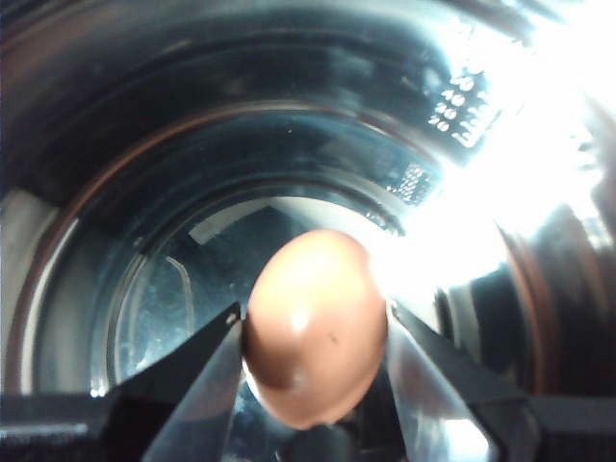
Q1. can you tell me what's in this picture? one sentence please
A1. a gripper is holding a brown egg over the inside of a shiny metal pot with measurement markings on its wall.

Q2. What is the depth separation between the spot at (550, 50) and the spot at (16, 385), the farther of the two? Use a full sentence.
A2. From the viewpoint, the spot at (16, 385) is farther than the spot at (550, 50) by approximately 0.036 metres.

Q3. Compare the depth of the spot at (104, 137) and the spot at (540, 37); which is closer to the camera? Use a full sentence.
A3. Comparing how far the spot at (104, 137) and the spot at (540, 37) are from the camera, the nearer is the spot at (540, 37).

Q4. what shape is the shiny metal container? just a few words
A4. round, like a cylinder

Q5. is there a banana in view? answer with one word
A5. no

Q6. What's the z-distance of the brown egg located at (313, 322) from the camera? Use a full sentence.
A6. Relative to the camera, the brown egg located at (313, 322) sits at a depth of 0.109 metres.

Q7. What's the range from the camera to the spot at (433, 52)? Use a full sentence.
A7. From the lens, the spot at (433, 52) is about 0.129 metres away.

